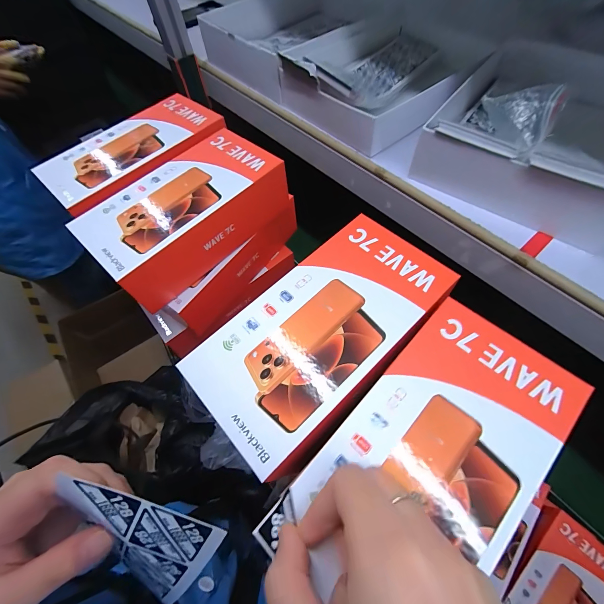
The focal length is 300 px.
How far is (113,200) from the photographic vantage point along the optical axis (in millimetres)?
274

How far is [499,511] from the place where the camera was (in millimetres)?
147

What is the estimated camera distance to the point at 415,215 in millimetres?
414

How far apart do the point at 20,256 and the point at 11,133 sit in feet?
1.223

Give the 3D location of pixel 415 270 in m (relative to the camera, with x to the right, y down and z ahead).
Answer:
(0.081, -0.022, 0.214)

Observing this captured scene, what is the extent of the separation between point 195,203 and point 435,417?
24.6 cm

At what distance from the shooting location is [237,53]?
1.719 feet

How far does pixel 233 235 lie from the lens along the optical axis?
0.961 feet

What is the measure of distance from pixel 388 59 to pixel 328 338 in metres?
0.549

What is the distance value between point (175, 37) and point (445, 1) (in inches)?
31.61

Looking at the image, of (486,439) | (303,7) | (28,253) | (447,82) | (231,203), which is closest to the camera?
(486,439)

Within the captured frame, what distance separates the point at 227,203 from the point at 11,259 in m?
1.170

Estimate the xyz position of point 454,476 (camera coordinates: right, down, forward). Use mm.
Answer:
(79, 90, 155)

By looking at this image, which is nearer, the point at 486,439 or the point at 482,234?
the point at 486,439

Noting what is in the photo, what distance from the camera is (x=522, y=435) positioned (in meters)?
0.160

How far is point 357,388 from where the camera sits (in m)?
0.180

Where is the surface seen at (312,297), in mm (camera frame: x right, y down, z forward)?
(7, -3, 211)

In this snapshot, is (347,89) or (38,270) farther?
(38,270)

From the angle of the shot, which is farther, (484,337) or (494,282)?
(494,282)

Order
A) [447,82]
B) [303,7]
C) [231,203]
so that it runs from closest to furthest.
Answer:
[231,203] → [447,82] → [303,7]

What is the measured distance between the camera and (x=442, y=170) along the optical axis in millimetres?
372

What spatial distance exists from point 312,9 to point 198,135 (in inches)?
21.38

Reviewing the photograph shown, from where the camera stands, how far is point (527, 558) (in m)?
0.436
